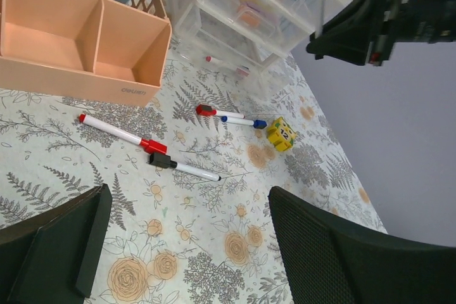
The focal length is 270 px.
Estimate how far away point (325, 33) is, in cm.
36.0
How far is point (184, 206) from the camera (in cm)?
32.4
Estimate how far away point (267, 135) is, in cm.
51.1
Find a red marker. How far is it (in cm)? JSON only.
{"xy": [152, 147], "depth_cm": 32.3}
